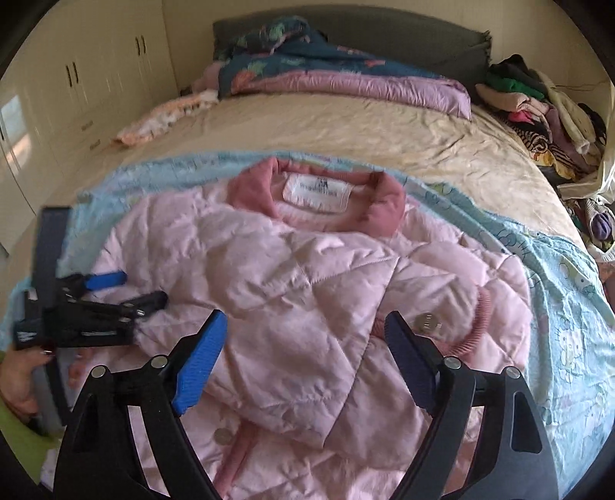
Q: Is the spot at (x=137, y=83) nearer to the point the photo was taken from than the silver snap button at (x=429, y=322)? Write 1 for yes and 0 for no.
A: 0
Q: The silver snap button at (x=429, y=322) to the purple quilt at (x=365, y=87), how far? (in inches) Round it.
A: 38 in
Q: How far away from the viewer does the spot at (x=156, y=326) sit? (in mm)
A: 144 mm
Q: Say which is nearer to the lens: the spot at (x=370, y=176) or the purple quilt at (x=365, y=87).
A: The spot at (x=370, y=176)
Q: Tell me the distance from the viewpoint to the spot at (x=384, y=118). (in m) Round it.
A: 0.62 m
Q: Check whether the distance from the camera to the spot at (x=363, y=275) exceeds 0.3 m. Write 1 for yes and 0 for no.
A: 0
